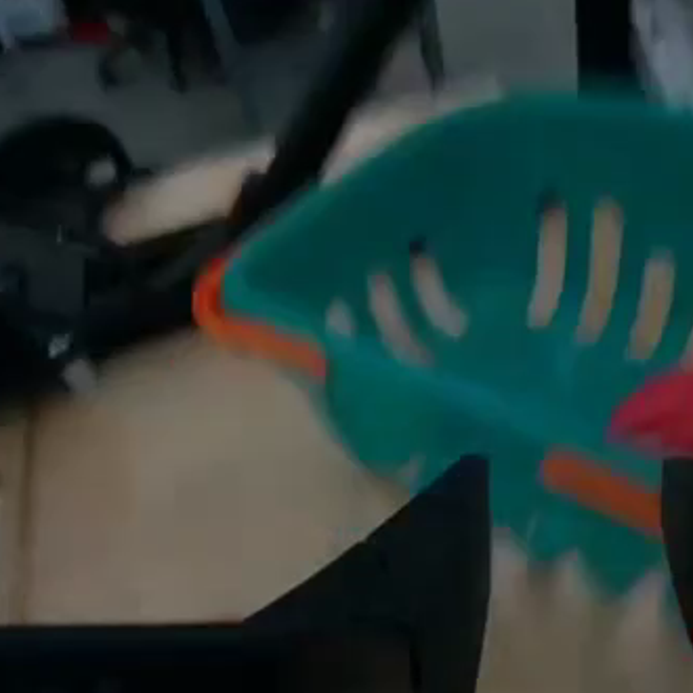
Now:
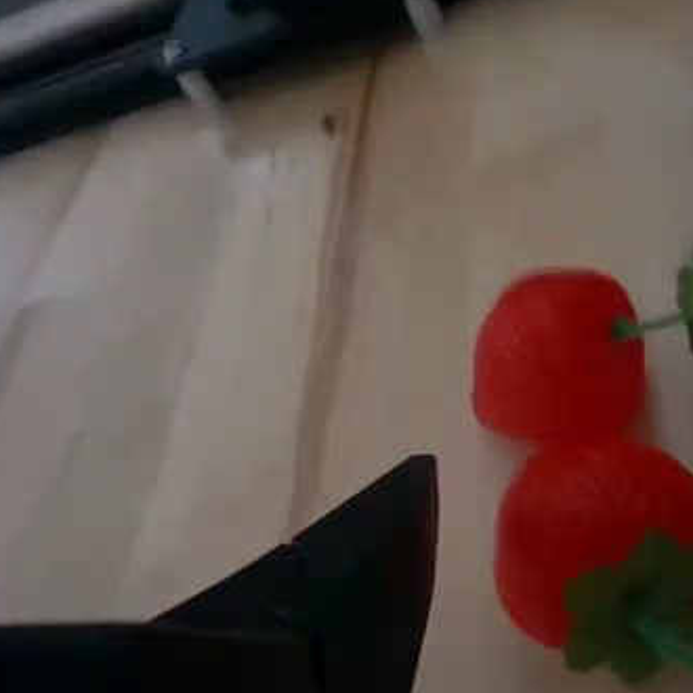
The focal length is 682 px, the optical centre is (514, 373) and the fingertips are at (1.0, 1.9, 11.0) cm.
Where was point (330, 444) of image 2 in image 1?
out of view
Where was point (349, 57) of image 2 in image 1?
[3, 409]
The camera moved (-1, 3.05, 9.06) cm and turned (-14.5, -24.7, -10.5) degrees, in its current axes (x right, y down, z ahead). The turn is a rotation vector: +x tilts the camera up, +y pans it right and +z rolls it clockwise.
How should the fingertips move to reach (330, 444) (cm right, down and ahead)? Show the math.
Match in image 1: out of view, so can't triangulate
Depth by eye: about 17.6 cm
Right of the camera = (x - centre x) * depth / focal length = (330 - 514) * 17.6 / 682 = -4.7 cm
Down from the camera = (y - centre y) * depth / focal length = (444 - 373) * 17.6 / 682 = 1.8 cm
Offset = (right, down, depth) - fingertips = (-4.7, 1.8, 17.6) - (1.0, 1.9, 11.0) = (-5.7, -0.1, 6.6) cm
Would closing now pinch that exact spot? no
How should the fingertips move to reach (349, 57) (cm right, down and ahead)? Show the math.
Match in image 1: (3, 409)
Lens distortion: small
With the camera's turn undone = (3, 409) rotated by (14.5, 24.7, 10.5) degrees = (375, 187)
Disparity in y = 187 - 57 = 130 px
Pixels from centre = 187 - 373 = -186 px
Depth = (focal length * move down - pixels from centre * move ahead) / disparity = (682 * 3.05 - (-186) * 9.06) / 130 = (2080.1 - (-1685.16)) / 130 = 3765.26 / 130 = 29.0 cm
Right of the camera: about -7.1 cm
Down from the camera: about -13.6 cm
Offset = (right, down, depth) - fingertips = (-7.1, -13.6, 29.0) - (1.0, 1.9, 11.0) = (-8.1, -15.5, 18.0) cm
Would closing now pinch that exact spot? no
